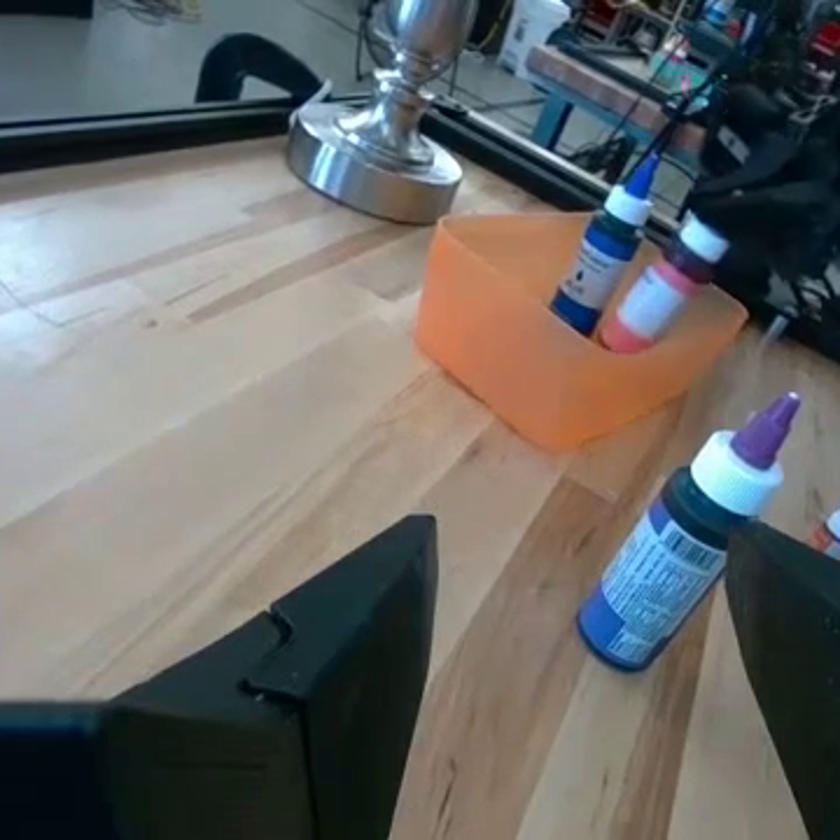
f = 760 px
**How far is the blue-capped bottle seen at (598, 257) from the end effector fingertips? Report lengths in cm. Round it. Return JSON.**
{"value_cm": 38}

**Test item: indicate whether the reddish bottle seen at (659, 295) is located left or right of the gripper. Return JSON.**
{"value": "right"}

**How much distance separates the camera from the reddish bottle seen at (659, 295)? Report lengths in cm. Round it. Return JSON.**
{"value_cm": 46}

